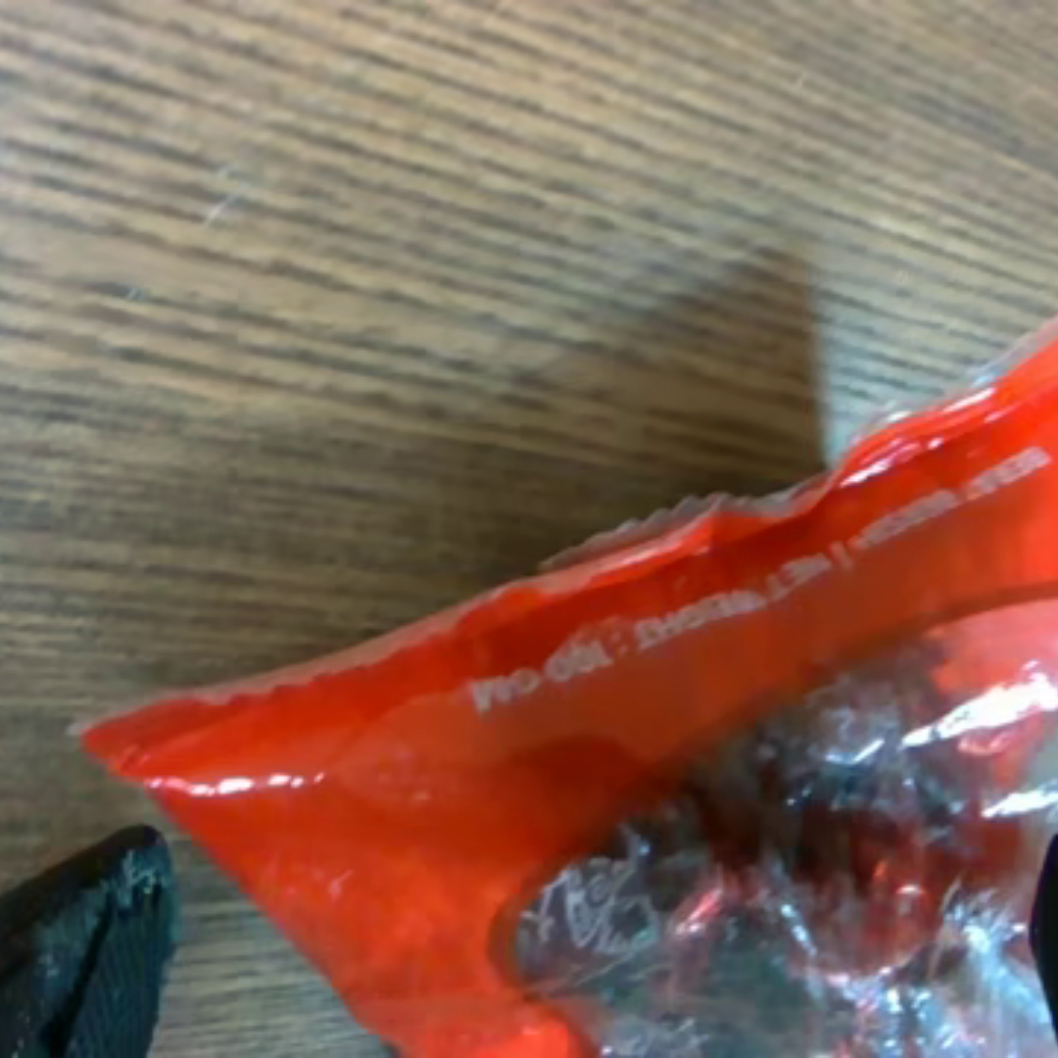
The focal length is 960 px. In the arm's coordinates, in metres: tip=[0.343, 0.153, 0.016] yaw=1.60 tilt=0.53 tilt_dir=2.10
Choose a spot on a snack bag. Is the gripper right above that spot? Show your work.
Snack bag: pixel (645, 818)
Going straight down, the gripper lands at: (603, 876)
Offset right in the picture ≈ 0.002 m
Offset up in the picture ≈ 0.008 m
Picture right, in the arm's axes = (cos(yaw), sin(yaw)) = (cos(1.60), sin(1.60)) = (-0.029, 1.000)
Picture up, in the arm's axes = (-sin(yaw), cos(yaw)) = (-1.000, -0.029)
Move = offset right × picture right + offset up × picture up = 0.002 × (-0.029, 1.000) + 0.008 × (-1.000, -0.029) = (-0.008, 0.002) m
Goal = tip + move = (0.343, 0.153) + (-0.008, 0.002) = (0.335, 0.155) m
Length of the move = √((-0.008)² + 0.002²) = 0.008 m
Lined up (within 0.02 m)? 0.008 < 0.02, so yes
